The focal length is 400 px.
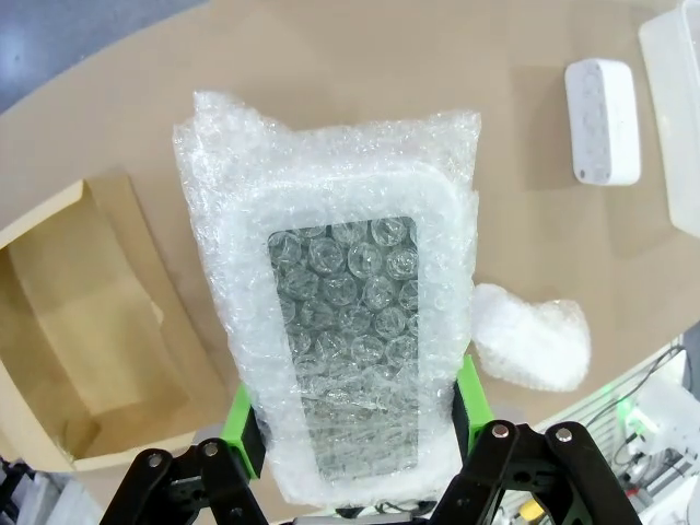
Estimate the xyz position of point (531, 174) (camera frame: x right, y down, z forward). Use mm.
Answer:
(192, -101, 391)

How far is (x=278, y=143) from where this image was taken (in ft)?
0.329

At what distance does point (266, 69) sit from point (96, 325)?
0.311 m

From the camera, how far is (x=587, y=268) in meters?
0.432

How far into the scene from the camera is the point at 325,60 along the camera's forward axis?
13.16 inches

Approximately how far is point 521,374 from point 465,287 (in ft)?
0.995

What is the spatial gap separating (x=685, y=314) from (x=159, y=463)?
728 mm

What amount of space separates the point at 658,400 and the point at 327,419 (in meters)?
0.866

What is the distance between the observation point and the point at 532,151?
1.263ft

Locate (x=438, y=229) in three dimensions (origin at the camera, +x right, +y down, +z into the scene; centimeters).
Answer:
(2.3, -1.1, 10.4)

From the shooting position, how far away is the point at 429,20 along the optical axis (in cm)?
33.6

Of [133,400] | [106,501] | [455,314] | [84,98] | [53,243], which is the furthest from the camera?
[106,501]

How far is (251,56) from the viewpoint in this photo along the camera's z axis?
323mm

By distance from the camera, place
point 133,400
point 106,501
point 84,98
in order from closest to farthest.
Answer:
point 84,98, point 133,400, point 106,501

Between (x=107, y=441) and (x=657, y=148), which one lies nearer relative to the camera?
(x=107, y=441)

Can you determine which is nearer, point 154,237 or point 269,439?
point 269,439

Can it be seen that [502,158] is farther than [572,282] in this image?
No

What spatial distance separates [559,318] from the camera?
1.199 ft

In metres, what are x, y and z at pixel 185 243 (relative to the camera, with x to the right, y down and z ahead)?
(-0.159, -0.024, 0.358)

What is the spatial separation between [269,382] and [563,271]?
0.416 m

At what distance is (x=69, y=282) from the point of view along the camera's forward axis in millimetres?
344

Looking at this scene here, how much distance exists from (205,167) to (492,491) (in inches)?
4.11

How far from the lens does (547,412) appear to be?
1.581 feet
